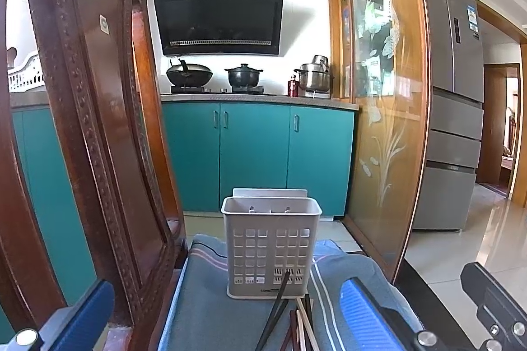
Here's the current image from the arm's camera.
### How far away does the blue-grey cloth at (211, 332) sit from the point where this was shot in mm? No need to be exact. Just the number.
349

### Quick check: width of the white slatted utensil basket at (272, 228) in mm? No need to be exact. Just the number.
126

### Depth of the white slatted utensil basket at (272, 228) from the viewer in mm? No need to be exact. Just the number.
377

